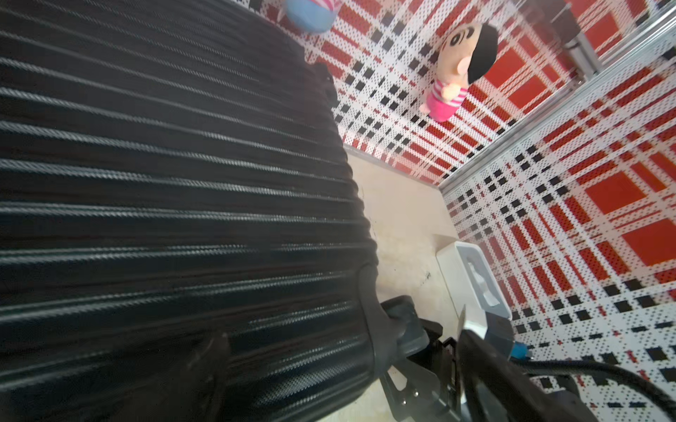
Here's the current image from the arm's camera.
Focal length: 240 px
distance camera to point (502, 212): 0.706 m
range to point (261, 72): 0.239 m
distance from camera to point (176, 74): 0.174 m
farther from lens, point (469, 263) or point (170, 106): point (469, 263)
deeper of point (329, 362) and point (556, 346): point (556, 346)
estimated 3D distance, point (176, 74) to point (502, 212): 0.811 m
